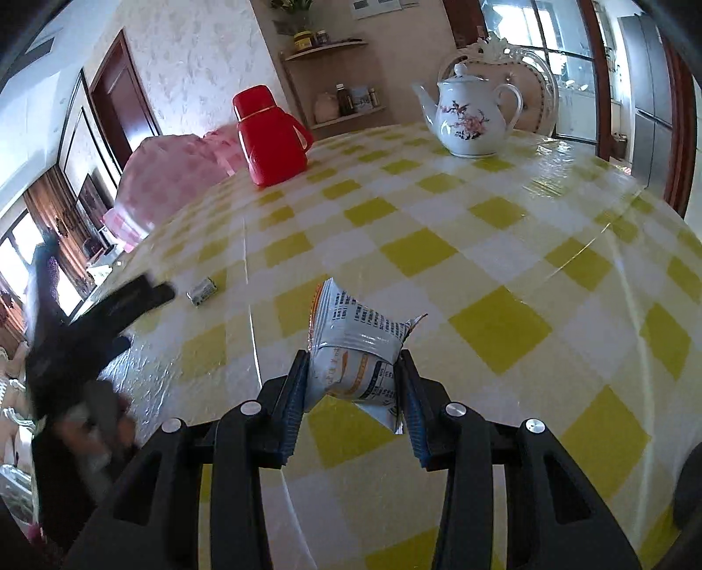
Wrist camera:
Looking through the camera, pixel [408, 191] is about 34.7 centimeters away.
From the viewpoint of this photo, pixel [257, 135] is 48.6 centimeters away.
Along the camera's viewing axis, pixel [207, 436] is 6.6 centimeters out.
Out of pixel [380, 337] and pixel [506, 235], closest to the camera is pixel [380, 337].
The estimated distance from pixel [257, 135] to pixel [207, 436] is 58.8 centimeters.
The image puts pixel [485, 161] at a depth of 37.3 centimeters.
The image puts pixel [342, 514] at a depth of 10.6 centimeters.
